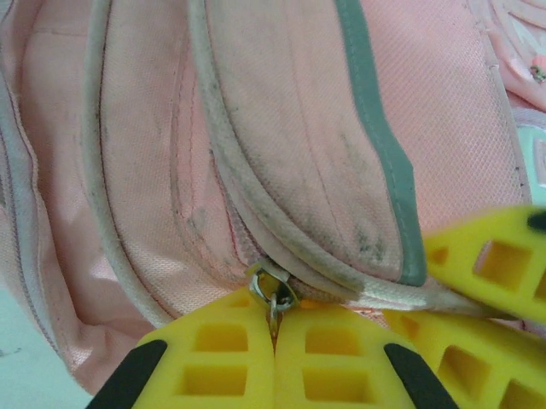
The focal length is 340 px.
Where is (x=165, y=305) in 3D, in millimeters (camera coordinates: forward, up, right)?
(107, -33, -34)

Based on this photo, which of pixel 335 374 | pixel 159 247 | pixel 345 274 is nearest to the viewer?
pixel 335 374

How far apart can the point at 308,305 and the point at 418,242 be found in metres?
0.033

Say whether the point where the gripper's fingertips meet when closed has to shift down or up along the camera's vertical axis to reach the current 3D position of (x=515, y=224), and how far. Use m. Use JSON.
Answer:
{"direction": "up", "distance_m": 0.025}

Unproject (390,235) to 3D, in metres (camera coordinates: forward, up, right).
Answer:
(0.085, -0.008, 0.030)

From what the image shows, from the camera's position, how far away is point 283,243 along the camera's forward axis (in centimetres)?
8.0

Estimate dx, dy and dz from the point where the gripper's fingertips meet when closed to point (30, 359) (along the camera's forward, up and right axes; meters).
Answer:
(0.072, -0.049, -0.123)

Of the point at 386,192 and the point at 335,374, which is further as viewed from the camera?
the point at 386,192

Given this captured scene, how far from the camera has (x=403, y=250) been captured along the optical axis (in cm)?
8.4

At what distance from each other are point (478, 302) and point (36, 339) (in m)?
0.198

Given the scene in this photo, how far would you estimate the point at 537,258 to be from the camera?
73 millimetres

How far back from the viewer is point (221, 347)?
73mm

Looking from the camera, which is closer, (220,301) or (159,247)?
(220,301)

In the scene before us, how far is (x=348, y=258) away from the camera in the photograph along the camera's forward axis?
83 mm

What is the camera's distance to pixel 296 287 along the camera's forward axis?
83 millimetres

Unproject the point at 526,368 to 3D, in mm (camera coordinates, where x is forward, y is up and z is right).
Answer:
(73, -36, 56)

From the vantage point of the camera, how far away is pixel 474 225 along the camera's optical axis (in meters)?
0.084

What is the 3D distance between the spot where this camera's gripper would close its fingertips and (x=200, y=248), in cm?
3.1

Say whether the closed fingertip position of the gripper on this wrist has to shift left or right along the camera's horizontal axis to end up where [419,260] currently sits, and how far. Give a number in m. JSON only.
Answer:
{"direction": "right", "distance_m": 0.036}

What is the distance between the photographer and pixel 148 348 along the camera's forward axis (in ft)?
0.204

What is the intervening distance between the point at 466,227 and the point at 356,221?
2.9 centimetres

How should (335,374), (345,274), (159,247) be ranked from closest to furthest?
(335,374) < (345,274) < (159,247)

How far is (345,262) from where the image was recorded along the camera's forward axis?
0.083m

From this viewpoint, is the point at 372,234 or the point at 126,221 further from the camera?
the point at 126,221
